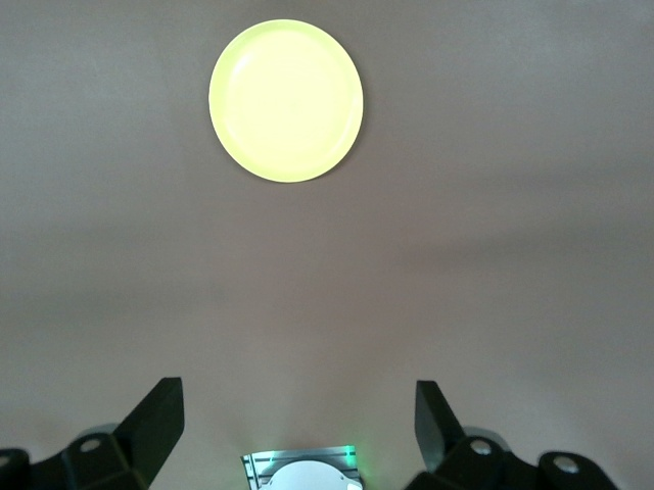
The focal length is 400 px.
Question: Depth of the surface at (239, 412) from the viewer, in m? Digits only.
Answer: 0.635

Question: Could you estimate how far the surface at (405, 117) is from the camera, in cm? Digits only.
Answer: 49.0

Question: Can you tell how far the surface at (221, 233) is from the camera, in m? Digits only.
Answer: 0.540

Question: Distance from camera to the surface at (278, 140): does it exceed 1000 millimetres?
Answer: No.

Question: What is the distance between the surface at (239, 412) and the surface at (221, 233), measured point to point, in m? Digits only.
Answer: 0.302

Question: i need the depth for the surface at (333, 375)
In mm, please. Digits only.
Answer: 609

